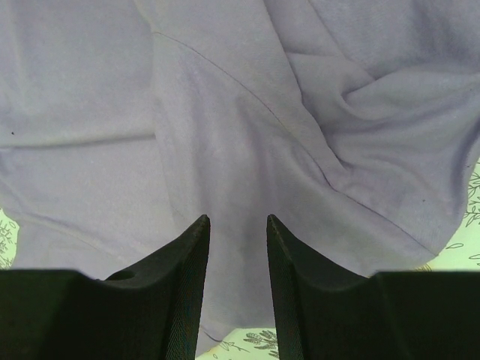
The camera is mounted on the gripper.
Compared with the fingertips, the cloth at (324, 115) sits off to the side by 5.2 cm to the right.
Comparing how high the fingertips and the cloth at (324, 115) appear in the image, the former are lower.
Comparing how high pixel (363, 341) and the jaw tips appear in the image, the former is lower.
